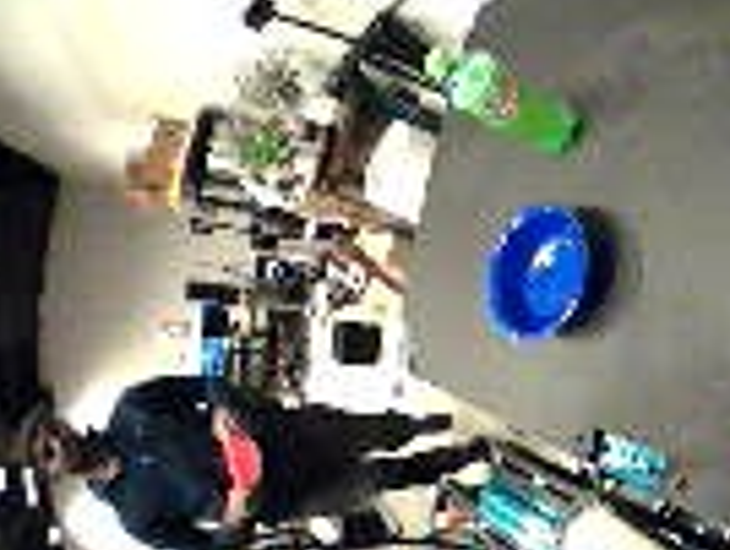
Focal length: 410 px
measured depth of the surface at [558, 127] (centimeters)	50
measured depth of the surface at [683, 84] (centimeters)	37
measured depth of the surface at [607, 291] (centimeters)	42
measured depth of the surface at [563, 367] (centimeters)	46
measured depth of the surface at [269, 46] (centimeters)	146
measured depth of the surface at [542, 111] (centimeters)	49
